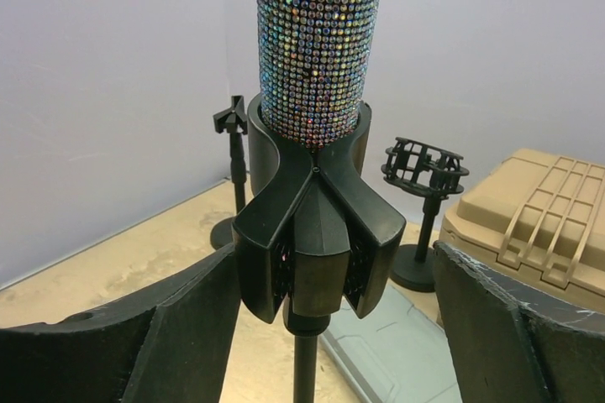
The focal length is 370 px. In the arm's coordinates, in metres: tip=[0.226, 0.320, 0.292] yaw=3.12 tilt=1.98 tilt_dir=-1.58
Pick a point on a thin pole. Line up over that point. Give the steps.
Thin pole: pixel (305, 343)
Where the gripper would land: (335, 271)
Gap right in the picture ≈ -0.012 m
Gap up in the picture ≈ 0.005 m (as if seen from straight overhead; perspective puts the point's pixel below the landing spot)
Picture right, in the arm's axes = (cos(yaw), sin(yaw)) = (cos(3.12), sin(3.12)) = (-1.000, 0.022)
Picture up, in the arm's axes = (-sin(yaw), cos(yaw)) = (-0.022, -1.000)
Move = gap right × picture right + gap up × picture up = -0.012 × (-1.000, 0.022) + 0.005 × (-0.022, -1.000) = (0.012, -0.005) m
Target = tip + move = (0.226, 0.320) + (0.012, -0.005) = (0.238, 0.315) m
Length of the move = √(0.012² + (-0.005)²) = 0.013 m
Lined up already (within 0.02 m)? 0.013 < 0.02, so yes
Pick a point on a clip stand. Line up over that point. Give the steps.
Clip stand: pixel (411, 274)
Where the gripper would land: (335, 271)
Gap right in the picture ≈ 0.124 m
Gap up in the picture ≈ 0.346 m
Picture right, in the arm's axes = (cos(yaw), sin(yaw)) = (cos(3.12), sin(3.12)) = (-1.000, 0.022)
Picture up, in the arm's axes = (-sin(yaw), cos(yaw)) = (-0.022, -1.000)
Move = gap right × picture right + gap up × picture up = 0.124 × (-1.000, 0.022) + 0.346 × (-0.022, -1.000) = (-0.132, -0.343) m
Target = tip + move = (0.226, 0.320) + (-0.132, -0.343) = (0.094, -0.023) m
Length of the move = √((-0.132)² + (-0.343)²) = 0.368 m
Lined up already (within 0.02 m)? 0.368 ≥ 0.02, so no
